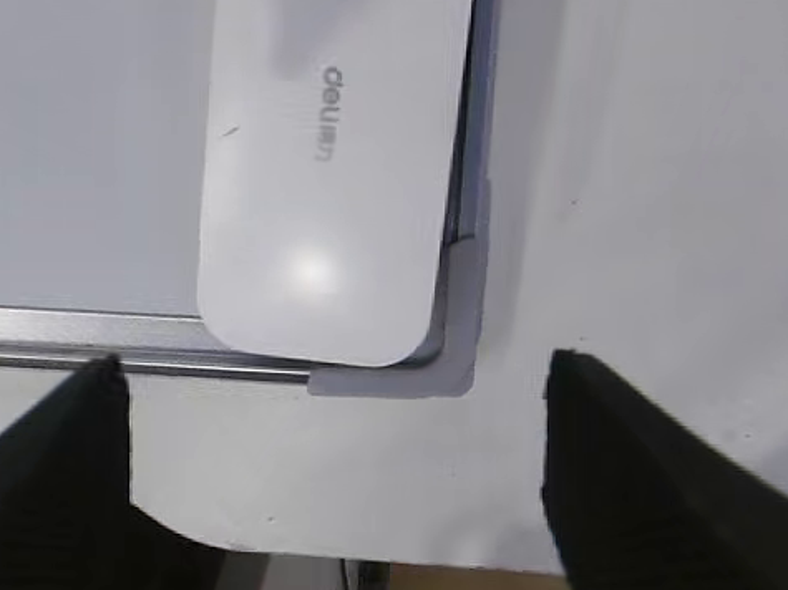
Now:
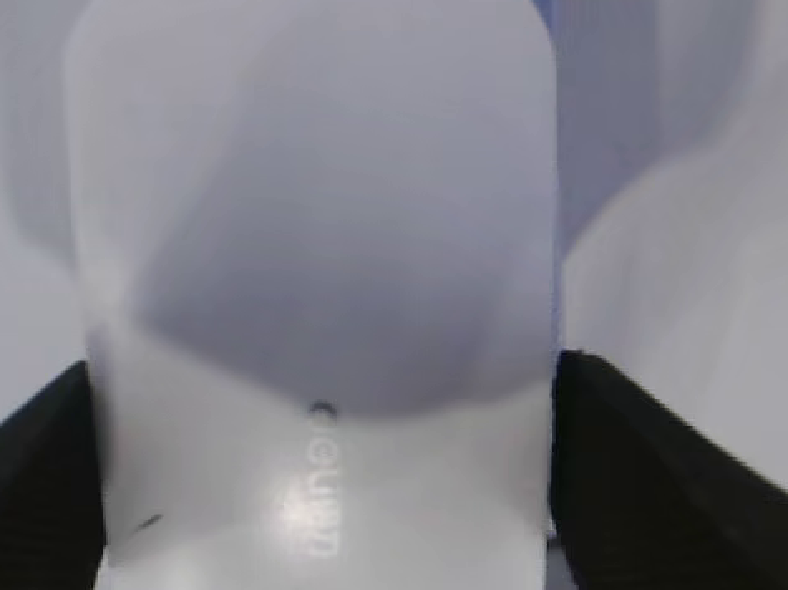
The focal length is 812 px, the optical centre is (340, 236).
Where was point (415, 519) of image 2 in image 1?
[373, 154]
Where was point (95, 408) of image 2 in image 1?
on the gripper
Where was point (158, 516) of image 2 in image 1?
[235, 129]
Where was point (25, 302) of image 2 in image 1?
[167, 41]
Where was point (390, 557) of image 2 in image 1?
[356, 176]
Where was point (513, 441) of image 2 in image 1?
[434, 113]
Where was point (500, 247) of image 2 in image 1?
out of view
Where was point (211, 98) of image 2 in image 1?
out of view
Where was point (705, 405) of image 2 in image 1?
[582, 191]
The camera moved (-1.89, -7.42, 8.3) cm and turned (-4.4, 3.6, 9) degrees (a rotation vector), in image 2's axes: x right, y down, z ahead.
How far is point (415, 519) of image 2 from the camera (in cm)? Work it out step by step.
Match in image 1: (373, 154)
Lens distortion: small
Corrected for the turn = (373, 154) rotated by (4.4, -3.6, -9) degrees = (304, 90)
Parallax in y = 90 - 519 = -429 px
Pixels from centre = 90 - 236 = -146 px
Depth = (focal length · move down - pixels from centre · move ahead) / parallax = (812 · (-7.42) - (-146) · 8.3) / (-429) = (-6025.04 - (-1211.8)) / (-429) = -4813.24 / (-429) = 11.2 cm
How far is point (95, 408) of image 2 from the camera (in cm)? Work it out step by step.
Match in image 1: it moves with the camera, so can't triangulate
Depth ≈ 10.7 cm
